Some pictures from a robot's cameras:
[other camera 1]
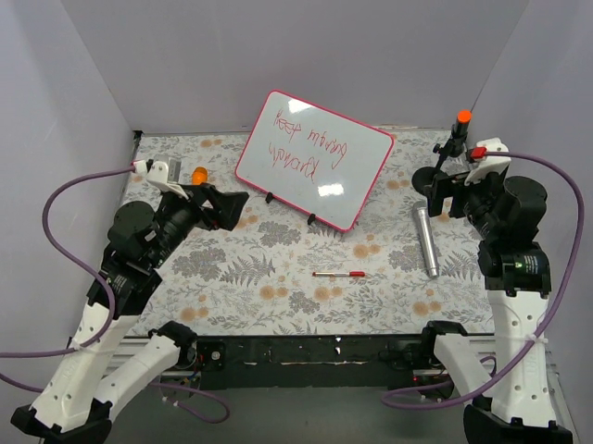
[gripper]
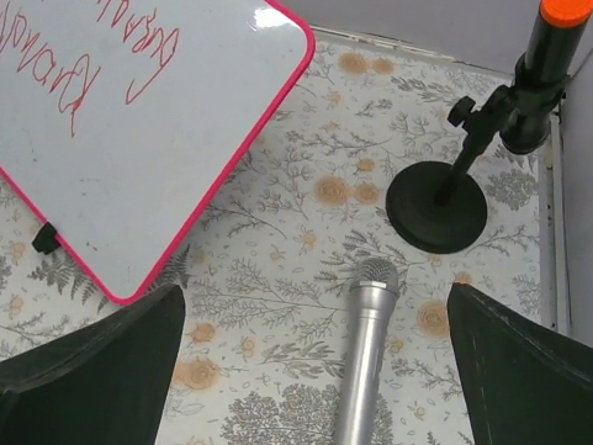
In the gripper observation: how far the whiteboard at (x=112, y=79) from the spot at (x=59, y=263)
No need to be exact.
19 centimeters.
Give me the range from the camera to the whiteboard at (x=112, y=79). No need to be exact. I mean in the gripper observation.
46 centimeters.
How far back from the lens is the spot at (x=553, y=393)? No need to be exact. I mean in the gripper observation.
8 centimeters.
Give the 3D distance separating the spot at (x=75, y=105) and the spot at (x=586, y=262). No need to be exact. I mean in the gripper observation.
56 centimeters.
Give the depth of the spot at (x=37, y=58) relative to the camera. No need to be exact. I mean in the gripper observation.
50 centimeters.
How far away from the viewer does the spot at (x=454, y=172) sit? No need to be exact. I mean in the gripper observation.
48 centimeters.
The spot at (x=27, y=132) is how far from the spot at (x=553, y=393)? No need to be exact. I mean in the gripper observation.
54 centimeters.
